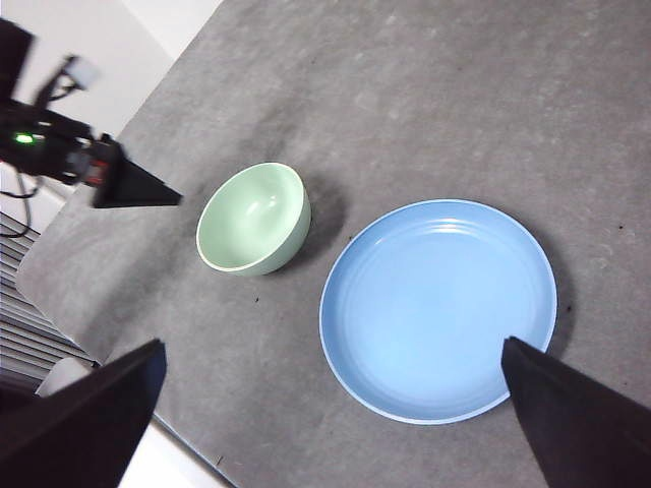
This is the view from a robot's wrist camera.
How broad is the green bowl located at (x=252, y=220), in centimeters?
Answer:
Looks like 13.5 cm.
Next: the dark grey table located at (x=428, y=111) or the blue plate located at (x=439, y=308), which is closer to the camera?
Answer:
Pretty sure it's the blue plate.
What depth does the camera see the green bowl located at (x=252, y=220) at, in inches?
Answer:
22.0 in from the camera.
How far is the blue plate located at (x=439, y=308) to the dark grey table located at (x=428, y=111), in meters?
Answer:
Close to 0.239 m.
